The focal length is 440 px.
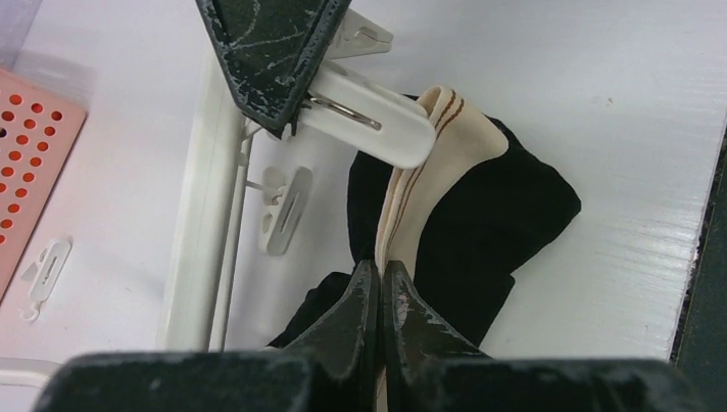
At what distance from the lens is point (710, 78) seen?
17.3cm

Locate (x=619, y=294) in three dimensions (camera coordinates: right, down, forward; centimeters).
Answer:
(10.3, 3.6, 17.0)

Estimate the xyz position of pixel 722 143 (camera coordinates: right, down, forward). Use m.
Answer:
(0.143, -0.025, 0.166)

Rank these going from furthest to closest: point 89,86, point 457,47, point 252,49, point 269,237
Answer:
point 89,86 → point 269,237 → point 457,47 → point 252,49

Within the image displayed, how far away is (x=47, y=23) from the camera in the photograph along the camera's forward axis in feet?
1.763

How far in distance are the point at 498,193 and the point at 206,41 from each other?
0.937 ft

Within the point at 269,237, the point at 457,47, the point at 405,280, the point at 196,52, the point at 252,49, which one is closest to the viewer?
the point at 252,49

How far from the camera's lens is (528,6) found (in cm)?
22.4

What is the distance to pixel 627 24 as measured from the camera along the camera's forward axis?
196 millimetres

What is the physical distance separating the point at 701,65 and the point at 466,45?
0.109 m

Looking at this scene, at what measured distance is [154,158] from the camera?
1.171ft

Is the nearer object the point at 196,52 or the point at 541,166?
the point at 541,166

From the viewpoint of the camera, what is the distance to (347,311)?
9.8 cm

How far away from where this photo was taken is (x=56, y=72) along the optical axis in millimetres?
491

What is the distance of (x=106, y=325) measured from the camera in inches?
13.08

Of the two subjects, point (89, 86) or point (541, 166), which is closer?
point (541, 166)

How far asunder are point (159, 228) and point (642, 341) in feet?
1.013

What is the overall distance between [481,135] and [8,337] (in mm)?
450

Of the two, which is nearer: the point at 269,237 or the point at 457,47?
the point at 457,47

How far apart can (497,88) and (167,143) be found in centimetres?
25.8

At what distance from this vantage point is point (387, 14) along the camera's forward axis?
0.272 meters

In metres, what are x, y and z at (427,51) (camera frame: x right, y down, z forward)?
(0.036, -0.087, 0.249)

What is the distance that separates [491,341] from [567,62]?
0.136 m
